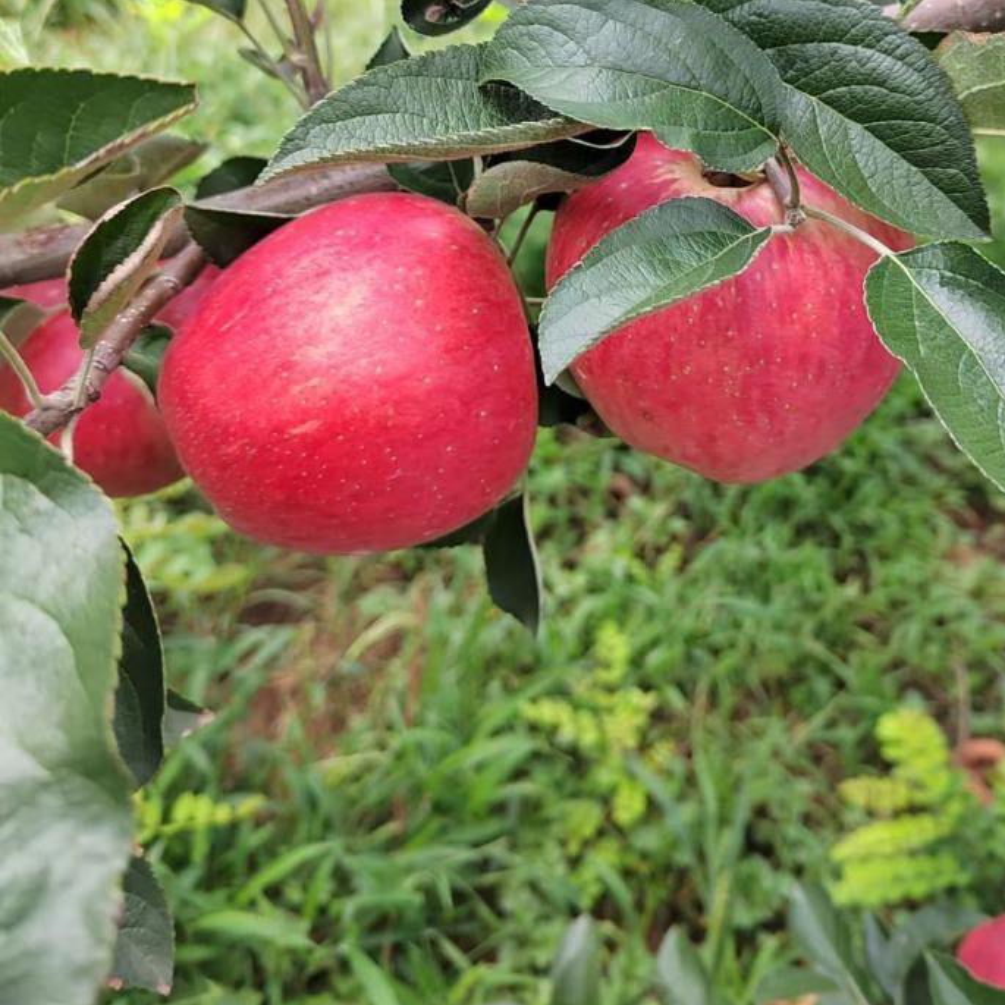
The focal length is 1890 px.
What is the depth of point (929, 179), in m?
0.366
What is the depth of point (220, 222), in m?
0.442
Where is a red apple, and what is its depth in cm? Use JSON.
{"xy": [357, 377], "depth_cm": 41.4}
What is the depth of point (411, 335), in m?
0.418
